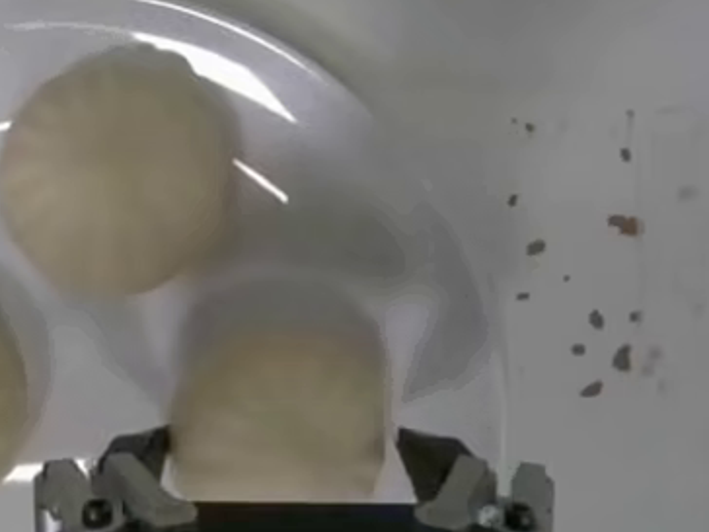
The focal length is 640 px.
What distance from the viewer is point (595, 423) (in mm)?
282

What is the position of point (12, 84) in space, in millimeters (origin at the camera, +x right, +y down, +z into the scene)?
(-124, -66, 218)

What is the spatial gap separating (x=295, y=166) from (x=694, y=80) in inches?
7.04

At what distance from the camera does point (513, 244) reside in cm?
27.6

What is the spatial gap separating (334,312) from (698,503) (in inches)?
7.07

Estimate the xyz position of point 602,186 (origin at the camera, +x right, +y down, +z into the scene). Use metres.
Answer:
(0.102, -0.033, 0.286)

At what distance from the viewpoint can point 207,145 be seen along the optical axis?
219 millimetres

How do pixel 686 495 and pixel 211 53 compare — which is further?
pixel 686 495

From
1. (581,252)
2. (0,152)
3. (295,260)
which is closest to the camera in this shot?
(0,152)

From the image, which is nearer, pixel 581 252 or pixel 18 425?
pixel 18 425

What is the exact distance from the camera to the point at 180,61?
228mm

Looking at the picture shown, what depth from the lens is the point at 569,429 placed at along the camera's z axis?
279 millimetres

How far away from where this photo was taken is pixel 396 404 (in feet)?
0.836

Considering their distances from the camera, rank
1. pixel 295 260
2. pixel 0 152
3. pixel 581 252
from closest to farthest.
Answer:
pixel 0 152
pixel 295 260
pixel 581 252

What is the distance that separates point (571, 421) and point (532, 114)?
129mm

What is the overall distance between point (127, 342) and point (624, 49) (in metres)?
0.238

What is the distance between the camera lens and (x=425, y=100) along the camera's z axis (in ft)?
0.882

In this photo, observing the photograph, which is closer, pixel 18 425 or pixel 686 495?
pixel 18 425

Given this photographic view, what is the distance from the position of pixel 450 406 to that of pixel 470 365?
1.8cm

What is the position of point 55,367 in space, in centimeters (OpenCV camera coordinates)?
(-11.3, 3.8, 22.5)

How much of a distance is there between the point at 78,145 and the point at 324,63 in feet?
0.345

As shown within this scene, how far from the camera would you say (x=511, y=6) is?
27.9 centimetres

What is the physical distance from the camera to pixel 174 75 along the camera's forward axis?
0.224 meters
